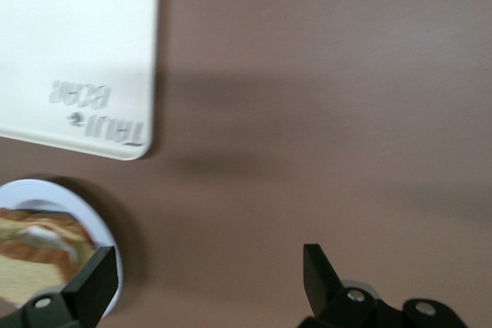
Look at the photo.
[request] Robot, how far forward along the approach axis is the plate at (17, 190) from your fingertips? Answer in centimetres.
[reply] 24.5
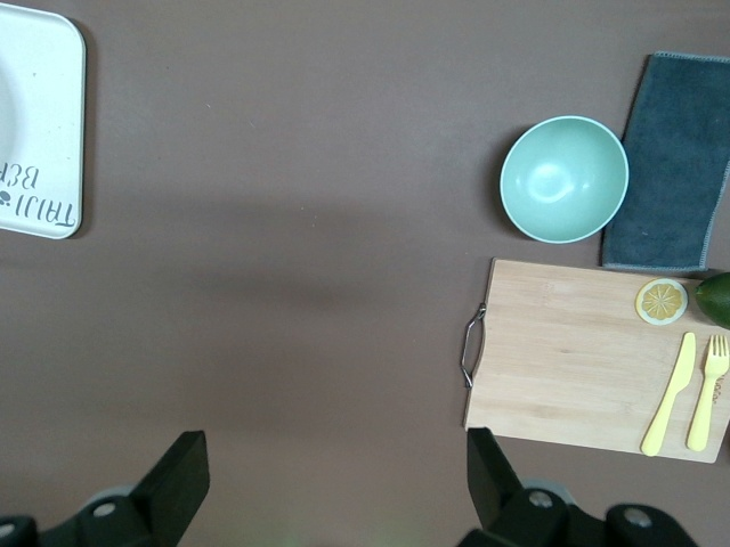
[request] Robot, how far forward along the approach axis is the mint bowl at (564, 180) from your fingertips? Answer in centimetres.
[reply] 35.7
